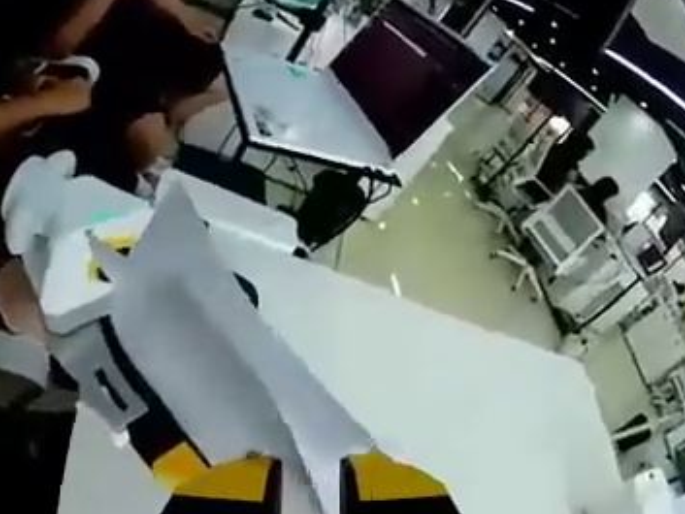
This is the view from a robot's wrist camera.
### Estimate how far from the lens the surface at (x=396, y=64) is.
0.67 m.

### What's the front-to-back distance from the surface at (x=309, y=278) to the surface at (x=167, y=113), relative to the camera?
0.63 m, approximately.

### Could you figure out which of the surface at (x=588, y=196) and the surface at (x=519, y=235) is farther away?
My answer is the surface at (x=519, y=235).

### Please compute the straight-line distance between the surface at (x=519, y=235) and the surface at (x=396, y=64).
I get 3.22 m.

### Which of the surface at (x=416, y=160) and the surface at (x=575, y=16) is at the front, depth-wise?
That's the surface at (x=575, y=16).

